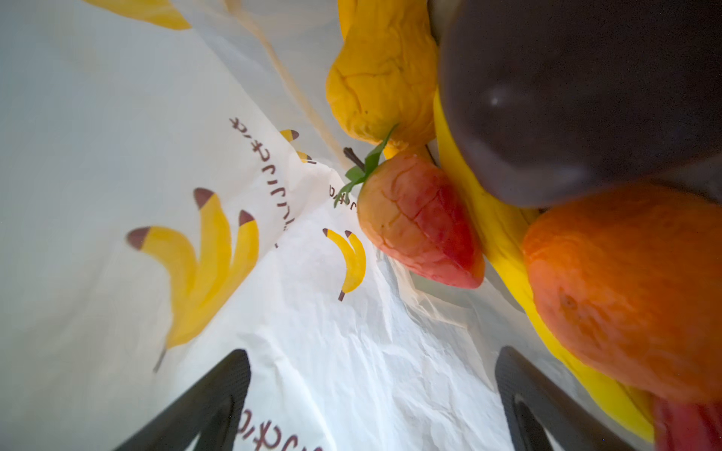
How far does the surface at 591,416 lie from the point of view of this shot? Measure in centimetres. about 6.3 centimetres
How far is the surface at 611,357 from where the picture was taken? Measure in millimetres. about 70 millimetres
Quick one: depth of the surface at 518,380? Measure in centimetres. about 8.1 centimetres
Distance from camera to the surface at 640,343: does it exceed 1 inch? yes
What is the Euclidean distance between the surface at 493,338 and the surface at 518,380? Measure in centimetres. about 12.0 centimetres
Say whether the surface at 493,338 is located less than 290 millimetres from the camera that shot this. yes
